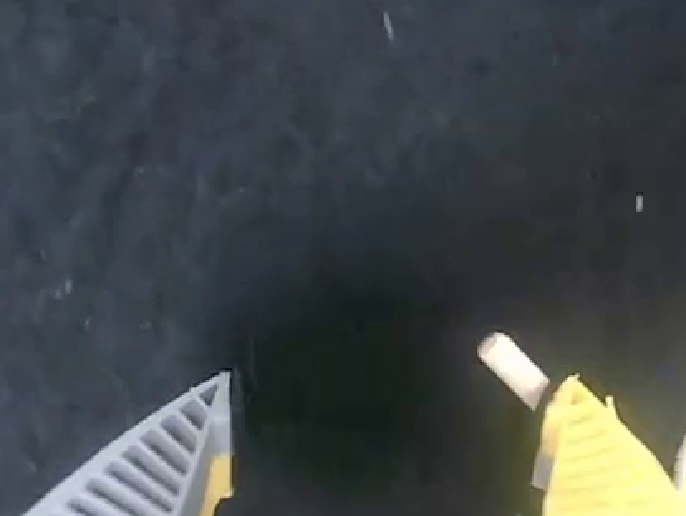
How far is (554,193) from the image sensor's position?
4.43 inches

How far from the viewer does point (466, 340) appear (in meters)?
0.119

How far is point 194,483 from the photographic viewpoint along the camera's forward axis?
100mm

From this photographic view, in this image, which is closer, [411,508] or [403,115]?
[403,115]

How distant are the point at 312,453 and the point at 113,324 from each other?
1.53 inches

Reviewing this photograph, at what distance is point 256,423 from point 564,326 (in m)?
0.052

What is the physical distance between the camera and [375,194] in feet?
0.360

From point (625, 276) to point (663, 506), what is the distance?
36 millimetres

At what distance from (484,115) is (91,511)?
0.074 meters

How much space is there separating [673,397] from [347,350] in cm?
5.5

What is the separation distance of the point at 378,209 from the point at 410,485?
0.049 meters

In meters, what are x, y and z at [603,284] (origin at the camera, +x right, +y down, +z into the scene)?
(0.040, 0.004, 0.118)

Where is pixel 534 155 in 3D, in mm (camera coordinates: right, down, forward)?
(28, -15, 110)

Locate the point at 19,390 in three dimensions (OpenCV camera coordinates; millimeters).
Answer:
(-50, 20, 115)

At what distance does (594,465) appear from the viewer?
105mm

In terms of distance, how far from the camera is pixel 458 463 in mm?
127

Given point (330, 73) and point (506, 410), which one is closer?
point (330, 73)

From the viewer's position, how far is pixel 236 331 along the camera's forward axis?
11.6 centimetres

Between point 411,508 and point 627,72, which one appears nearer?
point 627,72

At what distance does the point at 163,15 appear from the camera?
0.329 ft

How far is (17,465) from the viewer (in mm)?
119
